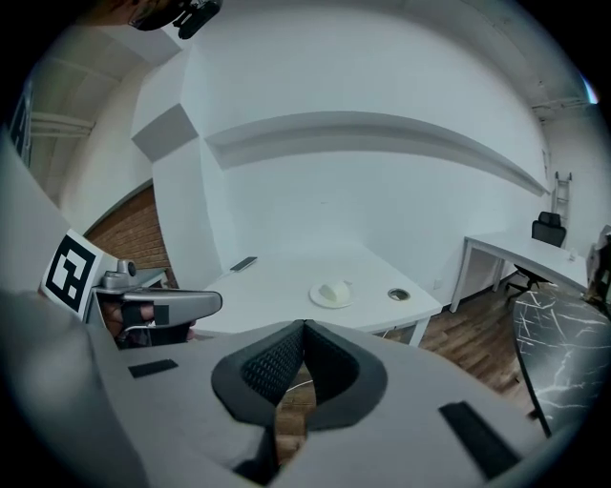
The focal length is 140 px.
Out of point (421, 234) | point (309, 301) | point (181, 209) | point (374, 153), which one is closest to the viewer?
point (309, 301)

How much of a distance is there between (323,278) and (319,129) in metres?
0.770

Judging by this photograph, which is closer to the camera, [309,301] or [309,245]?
[309,301]

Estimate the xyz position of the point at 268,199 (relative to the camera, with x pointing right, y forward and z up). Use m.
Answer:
(-0.212, 0.773, 0.258)

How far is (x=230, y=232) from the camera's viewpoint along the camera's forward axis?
798 millimetres

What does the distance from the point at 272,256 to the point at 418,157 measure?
110.7cm

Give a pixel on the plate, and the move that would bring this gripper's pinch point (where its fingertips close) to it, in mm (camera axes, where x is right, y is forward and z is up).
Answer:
[318, 296], offset (42, 309, -100)

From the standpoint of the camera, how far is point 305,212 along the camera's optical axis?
793 millimetres

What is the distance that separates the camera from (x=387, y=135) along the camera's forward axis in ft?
2.165

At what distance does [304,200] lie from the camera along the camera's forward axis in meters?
0.776

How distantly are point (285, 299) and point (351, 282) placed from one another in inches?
9.12

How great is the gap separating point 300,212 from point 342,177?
303 mm

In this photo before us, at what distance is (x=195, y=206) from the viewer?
0.603 meters

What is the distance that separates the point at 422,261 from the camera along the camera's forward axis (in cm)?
87.1

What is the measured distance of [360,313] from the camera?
34.1 centimetres

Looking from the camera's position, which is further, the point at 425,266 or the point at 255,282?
the point at 425,266

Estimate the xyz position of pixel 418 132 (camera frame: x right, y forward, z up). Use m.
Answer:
(0.706, 0.629, 0.713)

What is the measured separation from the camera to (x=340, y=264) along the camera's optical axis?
634mm
